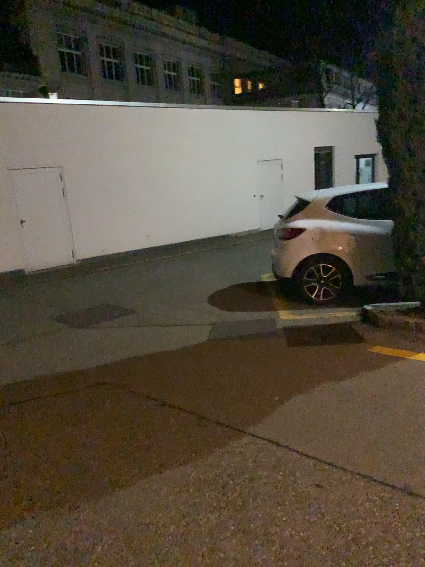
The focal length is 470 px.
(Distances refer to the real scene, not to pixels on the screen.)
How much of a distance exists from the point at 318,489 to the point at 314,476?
104 mm

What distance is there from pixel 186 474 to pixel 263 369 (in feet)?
4.61

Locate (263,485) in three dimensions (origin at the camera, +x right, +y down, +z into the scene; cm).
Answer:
(26, 102, 232)

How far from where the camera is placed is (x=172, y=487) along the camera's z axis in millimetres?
2379

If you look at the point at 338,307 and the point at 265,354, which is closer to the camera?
the point at 265,354

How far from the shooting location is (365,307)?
4.73 m

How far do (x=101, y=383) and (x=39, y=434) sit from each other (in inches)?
31.2

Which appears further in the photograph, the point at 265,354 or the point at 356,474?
the point at 265,354

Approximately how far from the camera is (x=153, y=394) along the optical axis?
3.49m

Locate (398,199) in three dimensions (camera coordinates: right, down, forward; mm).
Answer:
(1644, -685, 4148)

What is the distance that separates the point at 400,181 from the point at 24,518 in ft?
12.1

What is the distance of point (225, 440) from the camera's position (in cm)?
276

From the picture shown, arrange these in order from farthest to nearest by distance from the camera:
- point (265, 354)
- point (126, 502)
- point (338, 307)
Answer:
point (338, 307) > point (265, 354) > point (126, 502)

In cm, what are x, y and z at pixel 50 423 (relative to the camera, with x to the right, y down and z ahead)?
(-108, 98, 318)

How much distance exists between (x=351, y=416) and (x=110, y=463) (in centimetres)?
146

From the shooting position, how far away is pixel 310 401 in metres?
3.14

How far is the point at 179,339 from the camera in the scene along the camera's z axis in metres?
4.62

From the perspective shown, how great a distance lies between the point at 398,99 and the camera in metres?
4.04

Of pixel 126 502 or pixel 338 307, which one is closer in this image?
pixel 126 502

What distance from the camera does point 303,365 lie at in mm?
3752

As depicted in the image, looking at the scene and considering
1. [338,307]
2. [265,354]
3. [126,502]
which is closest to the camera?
[126,502]

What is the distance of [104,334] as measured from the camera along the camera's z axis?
4.94 meters

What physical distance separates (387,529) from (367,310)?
2.91m
